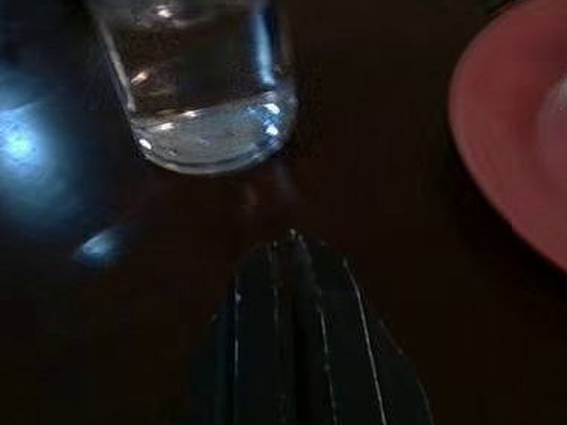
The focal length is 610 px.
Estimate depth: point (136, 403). 205 millimetres
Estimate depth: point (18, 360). 219 millimetres
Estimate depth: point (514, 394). 192 millimetres
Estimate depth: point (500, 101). 257 millimetres
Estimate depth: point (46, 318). 230 millimetres
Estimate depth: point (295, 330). 81 millimetres
